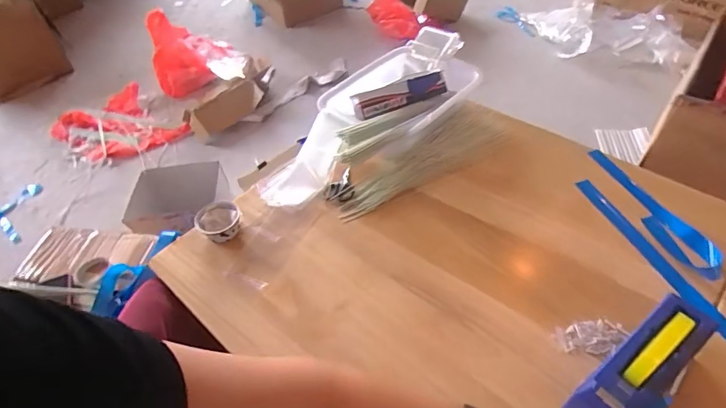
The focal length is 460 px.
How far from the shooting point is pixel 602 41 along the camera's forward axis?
222.1 cm

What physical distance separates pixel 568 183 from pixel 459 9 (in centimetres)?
197.8

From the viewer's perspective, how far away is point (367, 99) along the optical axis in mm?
1046

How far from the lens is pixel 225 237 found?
87.5 cm

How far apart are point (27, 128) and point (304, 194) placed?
2095 millimetres

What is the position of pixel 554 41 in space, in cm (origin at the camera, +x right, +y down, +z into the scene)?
(96.3, -82.0, 229.6)

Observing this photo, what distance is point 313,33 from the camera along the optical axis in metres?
2.78

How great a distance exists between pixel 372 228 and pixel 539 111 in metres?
1.58

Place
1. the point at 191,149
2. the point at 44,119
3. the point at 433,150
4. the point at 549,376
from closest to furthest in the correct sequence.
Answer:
the point at 549,376 < the point at 433,150 < the point at 191,149 < the point at 44,119

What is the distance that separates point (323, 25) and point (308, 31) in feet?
0.33

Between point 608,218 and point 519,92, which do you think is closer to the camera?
point 608,218

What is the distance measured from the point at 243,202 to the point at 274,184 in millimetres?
77

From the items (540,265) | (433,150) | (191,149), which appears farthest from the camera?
(191,149)

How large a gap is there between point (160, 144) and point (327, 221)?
57.62 inches

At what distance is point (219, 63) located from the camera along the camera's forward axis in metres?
2.51

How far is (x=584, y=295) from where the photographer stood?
758 millimetres

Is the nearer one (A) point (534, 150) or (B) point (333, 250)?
(B) point (333, 250)

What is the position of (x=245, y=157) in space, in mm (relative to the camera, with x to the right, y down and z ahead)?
(-517, -202, 2001)

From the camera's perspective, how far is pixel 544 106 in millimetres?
2149

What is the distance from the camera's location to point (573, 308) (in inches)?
29.47

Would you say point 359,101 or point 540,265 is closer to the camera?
point 540,265

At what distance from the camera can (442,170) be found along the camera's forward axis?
0.96 metres

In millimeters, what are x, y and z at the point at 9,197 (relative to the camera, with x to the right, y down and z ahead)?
(-1499, -29, 1936)
